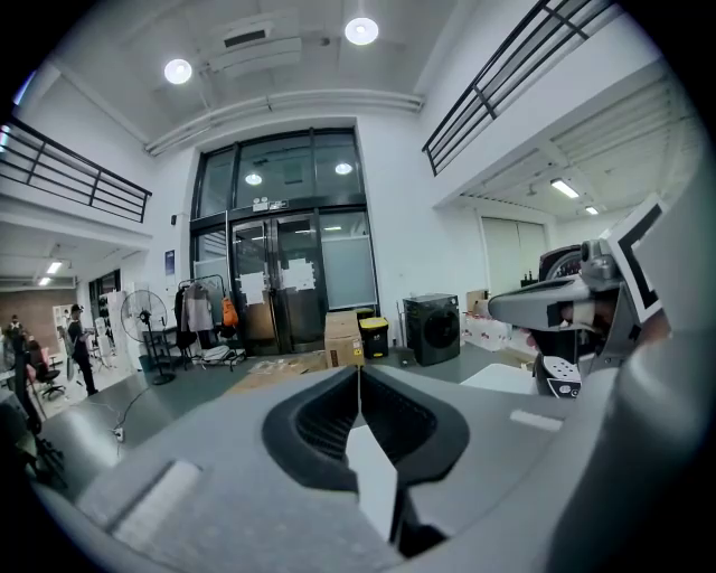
distance from camera to the spot at pixel (300, 133)? I need it in m. Digits only.
Answer: 2.74
At what distance from the camera does the spot at pixel (324, 160) appear? I need it in m. Digits only.
Answer: 2.82
camera to the spot at pixel (303, 158) distance pls
I need it in m. Digits only.
Answer: 2.77
Guess how far the spot at pixel (393, 253) is from the lens. I need it in m. Digits only.
Answer: 2.68
Give me the depth of the spot at pixel (263, 235). I need it in m. Digits only.
Answer: 2.67
